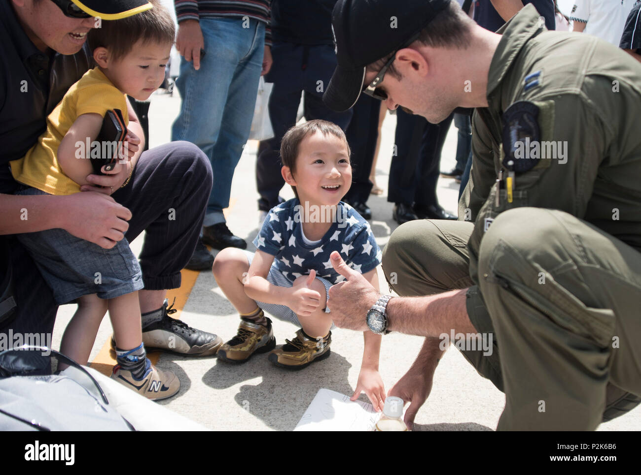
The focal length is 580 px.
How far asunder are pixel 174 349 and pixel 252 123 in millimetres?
2103

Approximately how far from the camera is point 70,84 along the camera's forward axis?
7.20 feet

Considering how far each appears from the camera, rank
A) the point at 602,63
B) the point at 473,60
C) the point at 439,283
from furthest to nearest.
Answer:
1. the point at 439,283
2. the point at 473,60
3. the point at 602,63

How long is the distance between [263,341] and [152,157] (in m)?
0.94

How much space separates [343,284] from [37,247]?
1.11m

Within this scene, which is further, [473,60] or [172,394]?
[172,394]

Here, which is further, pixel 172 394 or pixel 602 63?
pixel 172 394

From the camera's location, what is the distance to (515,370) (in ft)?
5.01

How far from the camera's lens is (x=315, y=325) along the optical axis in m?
2.43

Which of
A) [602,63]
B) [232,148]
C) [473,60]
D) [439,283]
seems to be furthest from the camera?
[232,148]

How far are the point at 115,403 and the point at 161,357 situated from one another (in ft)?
2.74

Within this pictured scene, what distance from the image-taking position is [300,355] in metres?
2.47

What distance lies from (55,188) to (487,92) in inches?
58.6

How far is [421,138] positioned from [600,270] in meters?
3.24

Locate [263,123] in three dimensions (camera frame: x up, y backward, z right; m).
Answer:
(0.82, -4.14, -0.41)

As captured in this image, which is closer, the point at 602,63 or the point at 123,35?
the point at 602,63

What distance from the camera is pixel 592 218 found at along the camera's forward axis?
1.67 meters

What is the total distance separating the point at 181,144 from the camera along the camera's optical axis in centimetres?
244

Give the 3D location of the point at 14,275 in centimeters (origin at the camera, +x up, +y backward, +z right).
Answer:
(-14, -205, -109)

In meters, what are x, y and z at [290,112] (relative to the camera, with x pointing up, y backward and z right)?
(0.90, -4.16, -0.22)

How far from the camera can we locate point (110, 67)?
88.0 inches

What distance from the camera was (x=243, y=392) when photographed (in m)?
2.30

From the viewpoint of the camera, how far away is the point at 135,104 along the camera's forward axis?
12.5 ft
